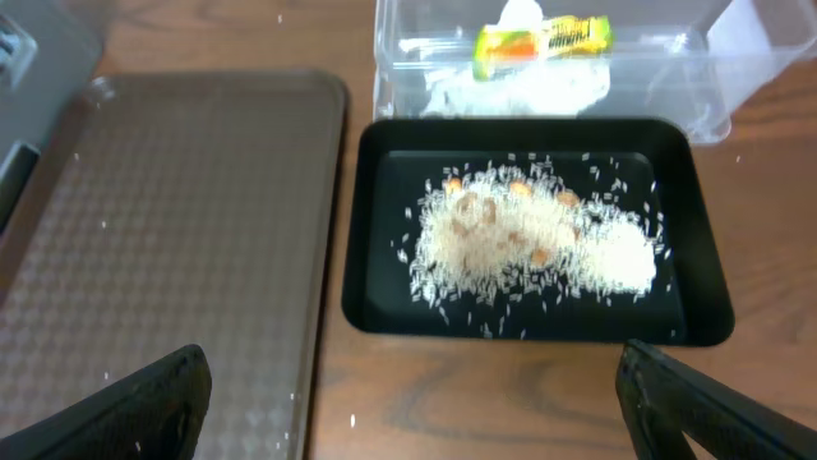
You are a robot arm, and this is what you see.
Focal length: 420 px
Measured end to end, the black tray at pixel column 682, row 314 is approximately 27.6cm.
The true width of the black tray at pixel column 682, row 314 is 18.1cm.
